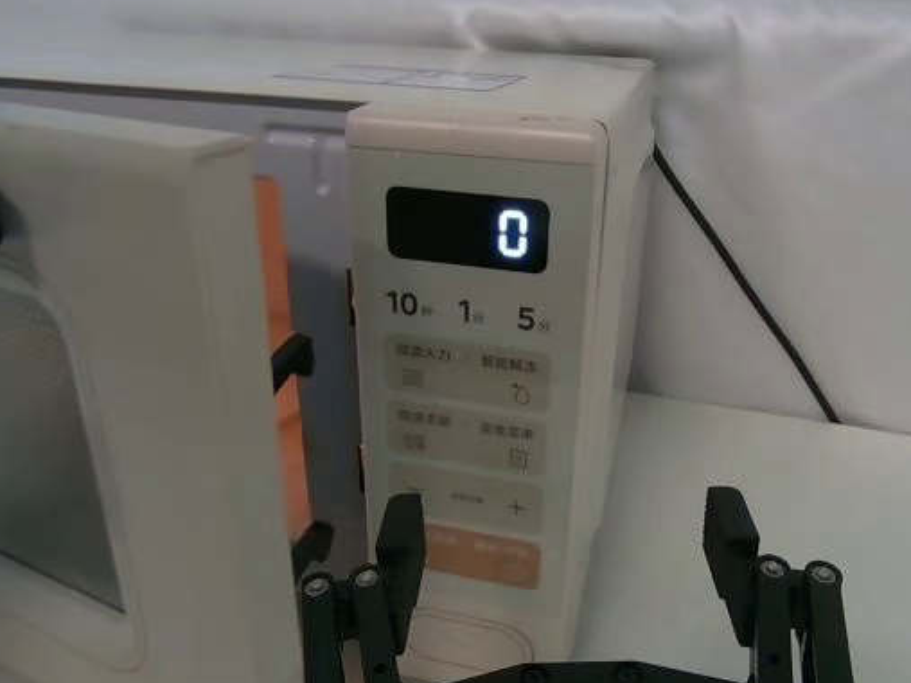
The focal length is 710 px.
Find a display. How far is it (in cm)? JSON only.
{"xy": [466, 225], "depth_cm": 21.9}
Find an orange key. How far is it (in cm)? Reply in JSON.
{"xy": [477, 565], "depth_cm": 26.7}
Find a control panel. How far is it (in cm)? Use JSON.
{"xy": [473, 381], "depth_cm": 23.9}
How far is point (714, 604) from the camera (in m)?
0.37
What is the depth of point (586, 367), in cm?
22.9
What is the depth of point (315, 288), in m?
0.24
